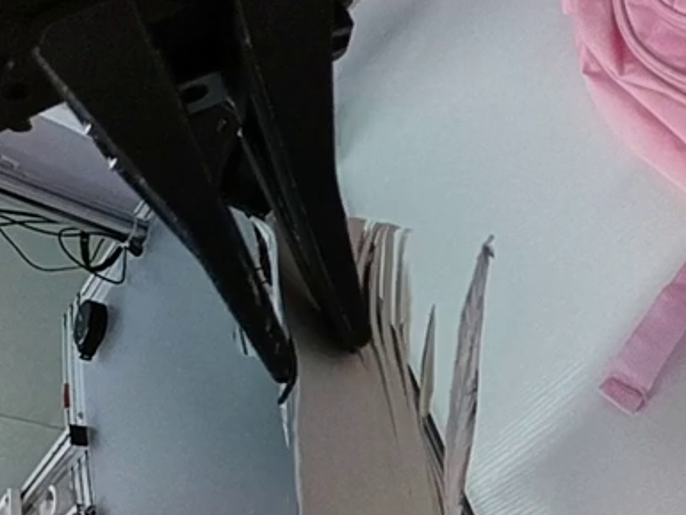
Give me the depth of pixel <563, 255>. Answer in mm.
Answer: Around 364 millimetres.
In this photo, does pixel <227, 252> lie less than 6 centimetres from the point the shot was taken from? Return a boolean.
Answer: False
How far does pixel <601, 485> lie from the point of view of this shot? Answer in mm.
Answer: Around 300 millimetres.
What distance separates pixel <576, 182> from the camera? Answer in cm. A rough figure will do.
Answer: Around 37 centimetres.
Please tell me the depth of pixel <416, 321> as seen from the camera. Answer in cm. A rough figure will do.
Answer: Around 44 centimetres.
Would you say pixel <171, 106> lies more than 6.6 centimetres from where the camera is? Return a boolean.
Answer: True
